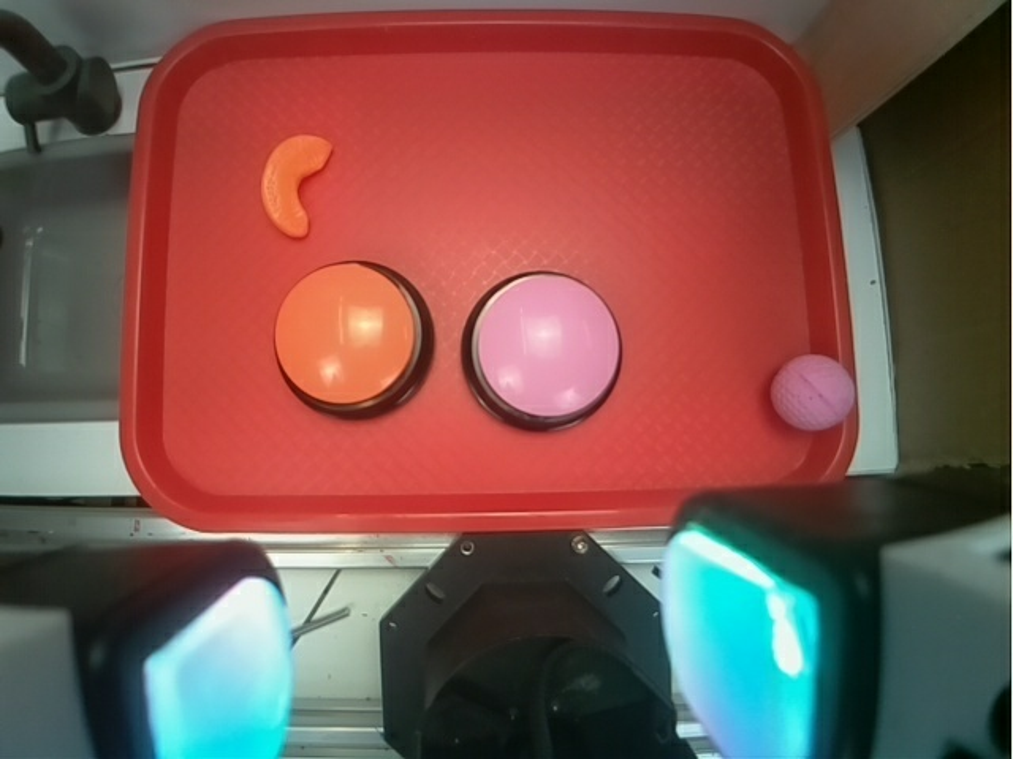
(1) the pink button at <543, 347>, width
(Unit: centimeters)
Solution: 8.2
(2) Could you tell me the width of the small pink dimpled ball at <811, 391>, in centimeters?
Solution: 4.3
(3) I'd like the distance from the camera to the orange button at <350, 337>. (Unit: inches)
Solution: 10.5
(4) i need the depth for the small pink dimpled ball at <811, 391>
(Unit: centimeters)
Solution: 26.4
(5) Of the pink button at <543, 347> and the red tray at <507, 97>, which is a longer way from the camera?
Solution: red tray
